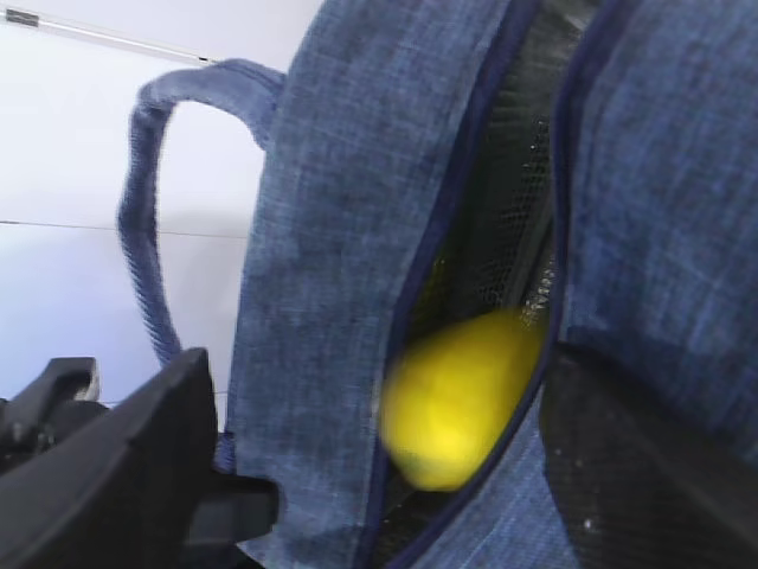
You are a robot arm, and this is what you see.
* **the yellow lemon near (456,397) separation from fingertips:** 2 cm
